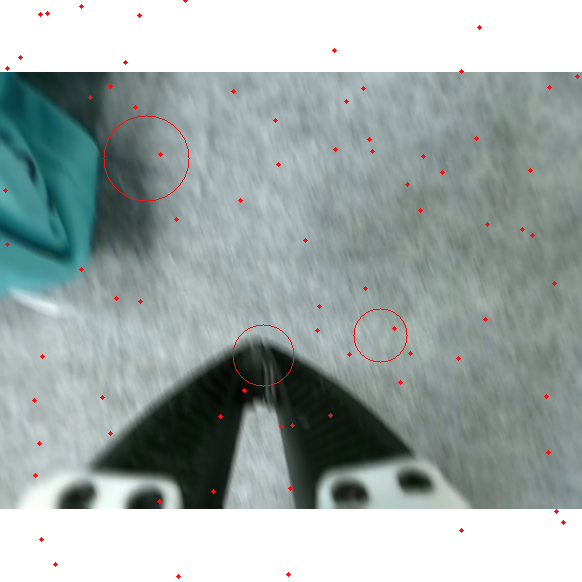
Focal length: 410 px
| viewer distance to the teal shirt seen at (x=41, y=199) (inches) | 5.2 |
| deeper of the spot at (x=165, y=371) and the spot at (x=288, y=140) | spot at (x=165, y=371) |
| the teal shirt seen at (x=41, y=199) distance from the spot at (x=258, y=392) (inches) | 3.6 |
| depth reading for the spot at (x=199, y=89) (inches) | 6.4 |
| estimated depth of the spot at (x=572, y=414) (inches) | 7.4 |
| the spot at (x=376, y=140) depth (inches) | 6.5 |
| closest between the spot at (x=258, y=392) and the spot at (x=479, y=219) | spot at (x=258, y=392) |
